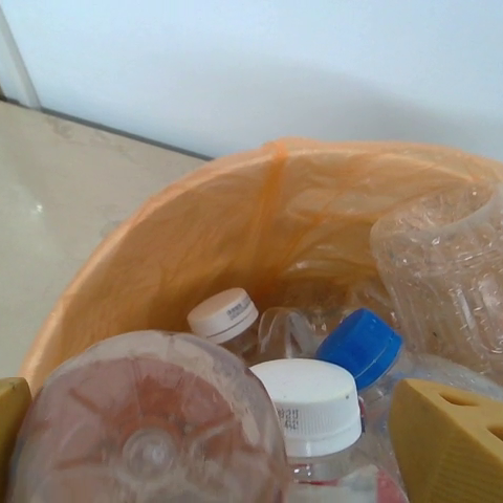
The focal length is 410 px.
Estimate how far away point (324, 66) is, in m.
0.413
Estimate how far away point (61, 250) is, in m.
0.495
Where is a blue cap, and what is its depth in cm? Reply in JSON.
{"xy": [363, 345], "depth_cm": 15.5}
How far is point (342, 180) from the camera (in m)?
0.199
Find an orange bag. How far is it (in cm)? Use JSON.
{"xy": [279, 215], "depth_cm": 21.8}
